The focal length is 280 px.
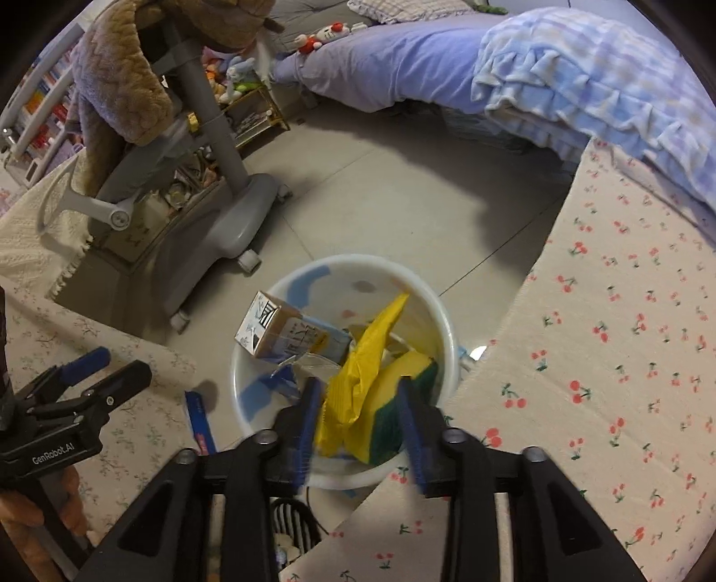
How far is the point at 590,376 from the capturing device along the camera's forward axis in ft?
0.41

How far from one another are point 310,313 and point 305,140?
3.734ft

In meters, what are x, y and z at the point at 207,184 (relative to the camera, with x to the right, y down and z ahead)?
(-0.812, -0.695, 1.185)

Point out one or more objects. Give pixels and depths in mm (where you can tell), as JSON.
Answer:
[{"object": "crumpled yellow wrapper", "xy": [367, 358], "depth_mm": 177}, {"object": "small carton", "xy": [287, 336], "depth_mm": 219}, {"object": "blue wrapper", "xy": [199, 417], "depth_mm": 564}, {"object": "white trash bin", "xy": [349, 269], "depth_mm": 240}, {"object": "cherry-print covered table", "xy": [604, 358]}]

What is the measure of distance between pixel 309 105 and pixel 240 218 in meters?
1.12

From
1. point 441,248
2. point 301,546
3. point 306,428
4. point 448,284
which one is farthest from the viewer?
point 441,248

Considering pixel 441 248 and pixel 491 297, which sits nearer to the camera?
pixel 491 297

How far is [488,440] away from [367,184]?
0.77 metres

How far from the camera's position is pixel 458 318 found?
0.49 meters

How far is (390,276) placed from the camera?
222 millimetres

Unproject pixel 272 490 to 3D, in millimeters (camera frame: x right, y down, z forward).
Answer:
(-25, 49, 63)

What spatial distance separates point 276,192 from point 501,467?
91.2cm

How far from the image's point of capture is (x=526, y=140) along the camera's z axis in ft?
1.92

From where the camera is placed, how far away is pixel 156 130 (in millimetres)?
352

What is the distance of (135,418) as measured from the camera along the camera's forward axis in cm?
37.8

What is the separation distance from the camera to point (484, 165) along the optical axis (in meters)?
0.64

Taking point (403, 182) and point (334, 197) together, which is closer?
point (403, 182)

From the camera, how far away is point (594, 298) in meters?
0.14
